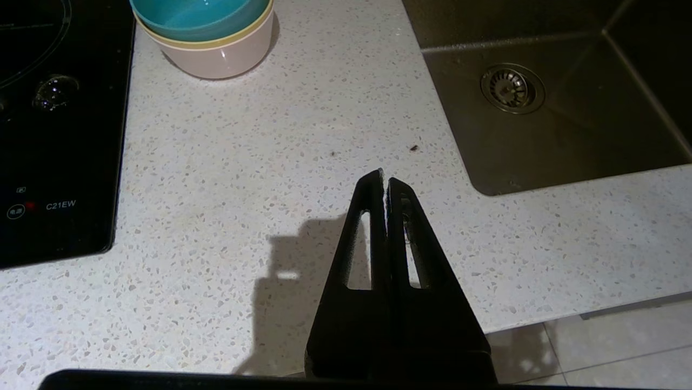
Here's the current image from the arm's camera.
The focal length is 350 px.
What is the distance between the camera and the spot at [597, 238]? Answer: Around 28.4 centimetres.
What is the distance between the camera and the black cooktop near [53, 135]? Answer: Around 30.9 centimetres.
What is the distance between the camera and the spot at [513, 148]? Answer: Around 60.1 centimetres.
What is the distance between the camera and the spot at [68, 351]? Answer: Around 24.5 centimetres.
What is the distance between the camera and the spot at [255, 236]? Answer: Around 28.4 centimetres.
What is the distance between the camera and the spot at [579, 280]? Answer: Around 27.0 centimetres.
